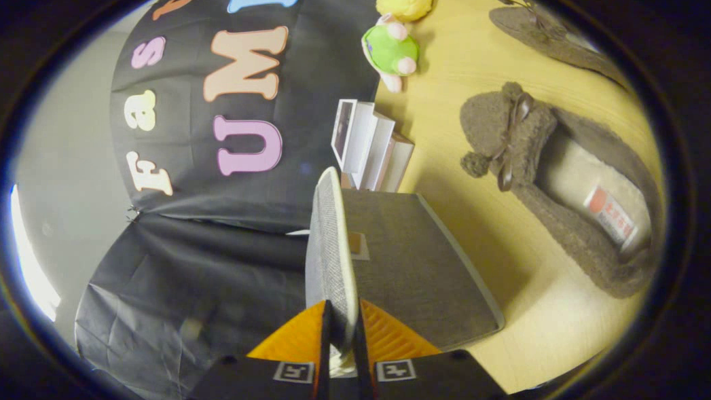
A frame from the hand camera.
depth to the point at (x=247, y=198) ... 1.046 meters
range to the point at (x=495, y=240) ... 0.220 meters
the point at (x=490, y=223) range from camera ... 0.232 meters
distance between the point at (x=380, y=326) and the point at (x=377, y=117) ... 0.393 meters
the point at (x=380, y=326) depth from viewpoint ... 0.100 meters
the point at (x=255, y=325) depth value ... 0.576 meters
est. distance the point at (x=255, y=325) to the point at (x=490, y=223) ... 0.751 meters
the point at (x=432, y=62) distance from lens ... 0.332 meters
